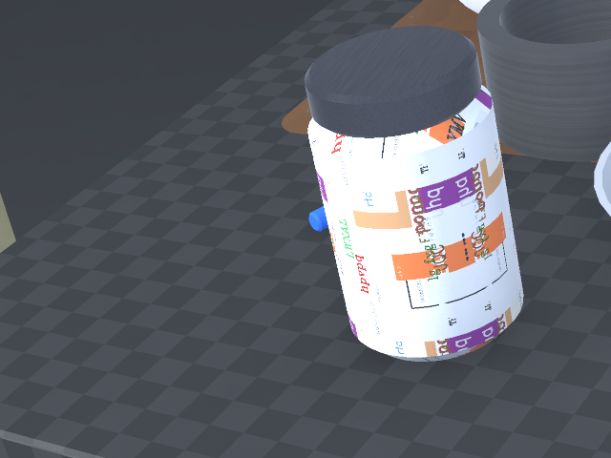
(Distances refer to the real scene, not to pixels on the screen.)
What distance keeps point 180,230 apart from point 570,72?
0.566 ft

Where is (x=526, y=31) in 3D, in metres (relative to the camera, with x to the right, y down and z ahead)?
(0.097, -0.086, 0.700)

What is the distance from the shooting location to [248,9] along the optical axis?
264.0 cm

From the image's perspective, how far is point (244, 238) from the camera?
0.651 metres

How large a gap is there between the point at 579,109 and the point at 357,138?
0.524 ft

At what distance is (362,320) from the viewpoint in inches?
21.52

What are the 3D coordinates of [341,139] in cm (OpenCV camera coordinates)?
(1.1, -2.9, 51.3)

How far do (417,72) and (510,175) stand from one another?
0.513 feet

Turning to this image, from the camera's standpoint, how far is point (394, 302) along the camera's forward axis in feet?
1.743

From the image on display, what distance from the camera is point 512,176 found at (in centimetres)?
65.2

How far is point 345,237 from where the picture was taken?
0.530 metres

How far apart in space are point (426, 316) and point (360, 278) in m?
0.025

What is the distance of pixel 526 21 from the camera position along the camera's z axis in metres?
0.699

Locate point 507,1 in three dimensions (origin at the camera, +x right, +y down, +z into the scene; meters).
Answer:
(0.087, -0.098, 0.687)

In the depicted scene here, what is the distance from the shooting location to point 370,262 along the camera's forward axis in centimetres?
52.7

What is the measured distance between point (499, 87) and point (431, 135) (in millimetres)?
164

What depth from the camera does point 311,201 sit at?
667 mm

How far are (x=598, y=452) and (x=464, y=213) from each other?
0.088 metres
